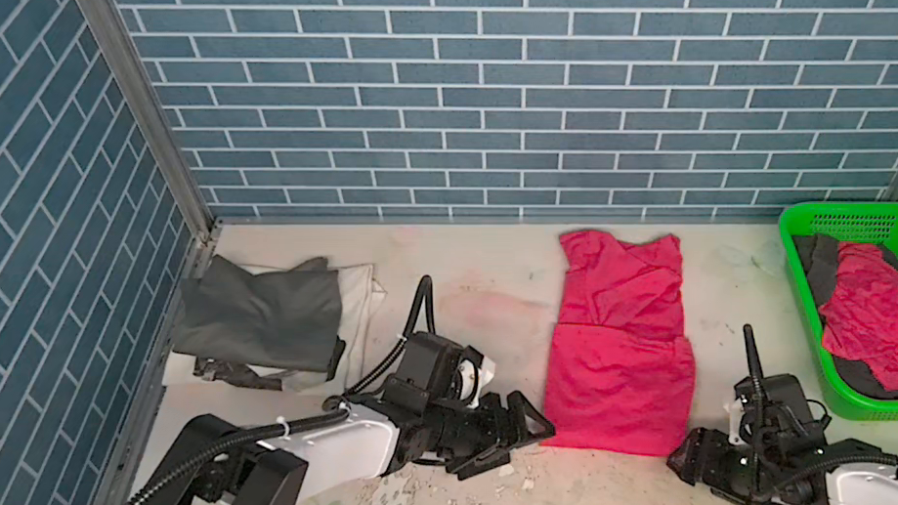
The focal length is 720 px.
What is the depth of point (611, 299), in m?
1.104
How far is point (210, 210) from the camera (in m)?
1.255
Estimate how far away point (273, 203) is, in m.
1.245
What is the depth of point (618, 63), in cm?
103.8
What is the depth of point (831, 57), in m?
1.035
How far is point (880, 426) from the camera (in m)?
0.991
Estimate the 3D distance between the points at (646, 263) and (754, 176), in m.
0.242
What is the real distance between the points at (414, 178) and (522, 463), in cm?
50.7
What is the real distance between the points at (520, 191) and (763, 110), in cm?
40.7
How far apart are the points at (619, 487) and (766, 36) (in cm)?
65.5
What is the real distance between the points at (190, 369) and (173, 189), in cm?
33.8
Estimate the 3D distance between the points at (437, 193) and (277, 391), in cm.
42.3
